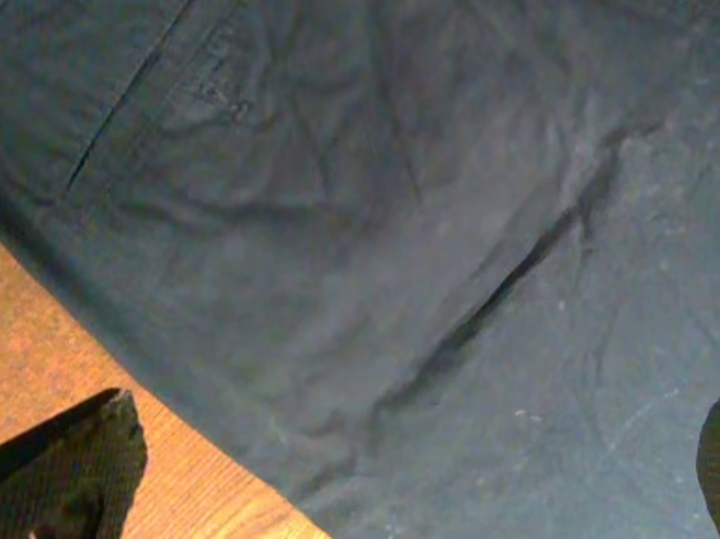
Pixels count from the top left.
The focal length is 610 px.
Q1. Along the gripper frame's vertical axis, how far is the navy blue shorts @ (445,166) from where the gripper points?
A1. You'd move 2.1 centimeters down.

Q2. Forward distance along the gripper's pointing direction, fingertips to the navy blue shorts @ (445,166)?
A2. 16.6 centimeters from the fingertips.

